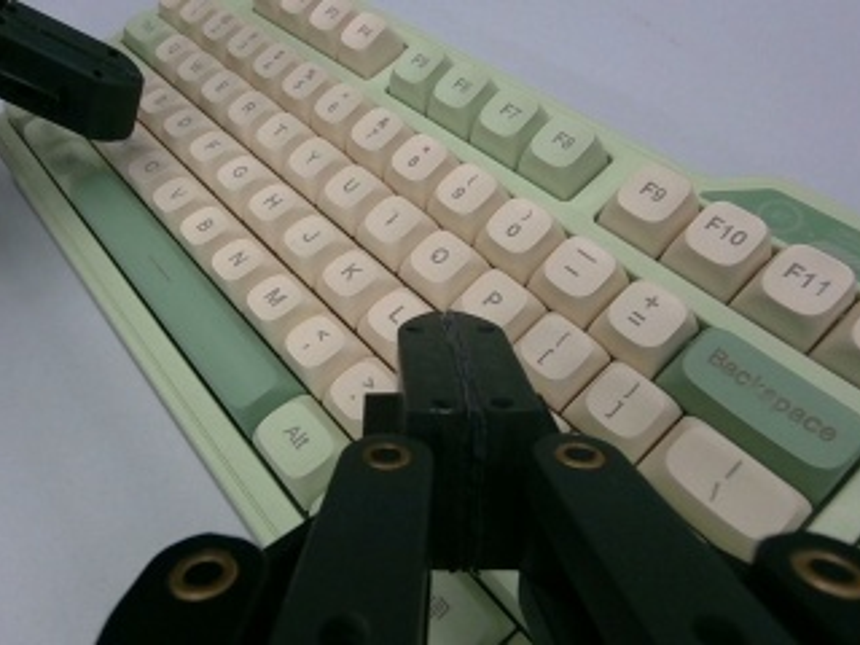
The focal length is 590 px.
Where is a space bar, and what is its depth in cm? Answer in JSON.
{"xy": [251, 382], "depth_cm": 14.3}
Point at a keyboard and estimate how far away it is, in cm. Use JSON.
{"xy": [345, 186], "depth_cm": 17.0}
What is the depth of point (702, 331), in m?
0.13
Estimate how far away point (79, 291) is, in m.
0.21
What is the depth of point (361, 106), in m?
0.18
